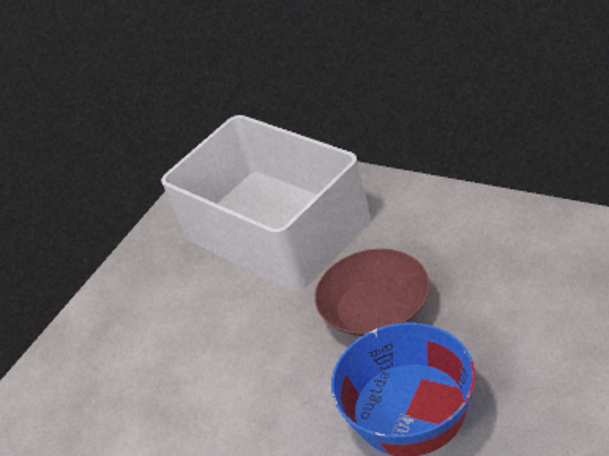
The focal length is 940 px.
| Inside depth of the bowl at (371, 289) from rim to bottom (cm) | 1.8 |
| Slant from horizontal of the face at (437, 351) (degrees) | 75 |
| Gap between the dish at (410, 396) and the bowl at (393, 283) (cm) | 1.1 |
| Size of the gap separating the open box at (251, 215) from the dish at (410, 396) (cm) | 10.5 |
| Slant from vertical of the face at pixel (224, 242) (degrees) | 0 |
